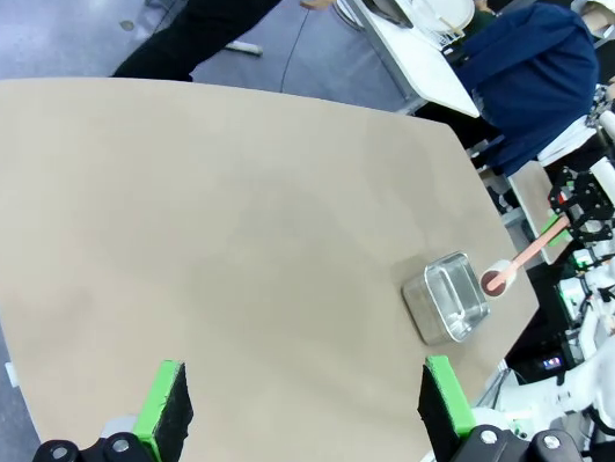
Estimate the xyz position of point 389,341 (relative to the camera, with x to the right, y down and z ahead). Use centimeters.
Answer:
(11.6, 15.3, 56.8)

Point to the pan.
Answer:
(447,300)

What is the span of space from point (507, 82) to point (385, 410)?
5.554ft

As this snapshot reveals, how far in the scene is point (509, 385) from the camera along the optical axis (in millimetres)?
1022

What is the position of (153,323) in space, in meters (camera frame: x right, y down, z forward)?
(-0.141, 0.084, 0.360)

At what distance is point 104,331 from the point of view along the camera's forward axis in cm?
32.6

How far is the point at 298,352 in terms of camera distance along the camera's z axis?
45.4 cm

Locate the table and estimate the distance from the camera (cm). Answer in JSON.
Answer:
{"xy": [220, 271], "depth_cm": 43.7}

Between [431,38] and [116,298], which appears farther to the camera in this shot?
[431,38]

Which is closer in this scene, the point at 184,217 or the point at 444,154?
the point at 184,217

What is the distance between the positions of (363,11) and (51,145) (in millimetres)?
1155

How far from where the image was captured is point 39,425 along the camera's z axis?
0.25 m

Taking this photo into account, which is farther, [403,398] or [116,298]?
[403,398]

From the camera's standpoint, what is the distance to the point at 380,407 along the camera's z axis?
0.50m

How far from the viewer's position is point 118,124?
0.43 m

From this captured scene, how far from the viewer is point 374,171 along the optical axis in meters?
0.75

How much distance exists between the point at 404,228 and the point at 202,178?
0.39m

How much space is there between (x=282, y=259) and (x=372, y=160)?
343mm

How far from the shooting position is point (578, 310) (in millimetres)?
1818
